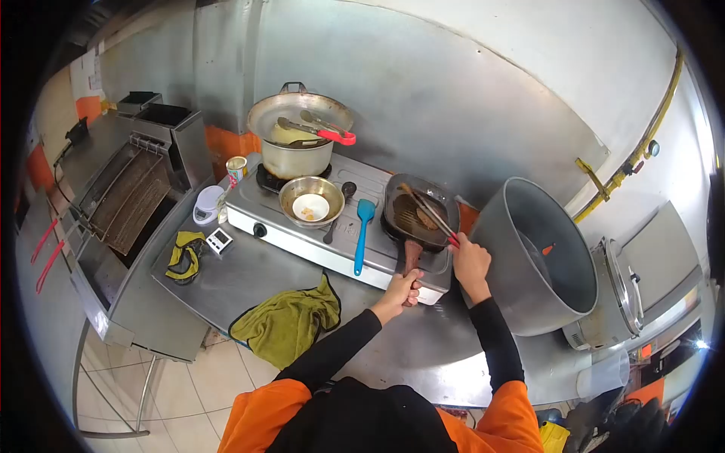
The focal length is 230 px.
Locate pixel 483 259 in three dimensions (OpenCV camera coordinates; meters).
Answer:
(0.236, 0.068, 0.446)

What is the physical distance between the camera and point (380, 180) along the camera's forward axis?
77.5 centimetres

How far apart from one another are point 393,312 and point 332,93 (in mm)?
702

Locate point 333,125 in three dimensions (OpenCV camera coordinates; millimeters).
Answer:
(-93, -252, 533)

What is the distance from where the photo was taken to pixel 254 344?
46.9 cm

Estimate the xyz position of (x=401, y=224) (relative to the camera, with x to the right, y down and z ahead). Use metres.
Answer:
(0.087, -0.009, 0.647)

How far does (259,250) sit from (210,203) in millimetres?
257

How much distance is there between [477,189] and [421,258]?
1.383ft

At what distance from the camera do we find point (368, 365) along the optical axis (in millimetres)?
530

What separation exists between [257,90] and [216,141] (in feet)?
1.126

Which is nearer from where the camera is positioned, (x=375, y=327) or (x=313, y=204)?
(x=375, y=327)

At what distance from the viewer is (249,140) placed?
872mm

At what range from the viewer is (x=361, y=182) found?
74.3 centimetres

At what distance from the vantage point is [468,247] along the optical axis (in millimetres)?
465

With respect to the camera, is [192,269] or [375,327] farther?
[192,269]

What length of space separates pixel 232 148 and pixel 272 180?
0.450 metres

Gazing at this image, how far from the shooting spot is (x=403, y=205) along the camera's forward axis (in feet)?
2.304

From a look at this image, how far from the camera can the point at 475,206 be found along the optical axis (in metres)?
0.907

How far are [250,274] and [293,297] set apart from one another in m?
0.152

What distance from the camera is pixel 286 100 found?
612 mm
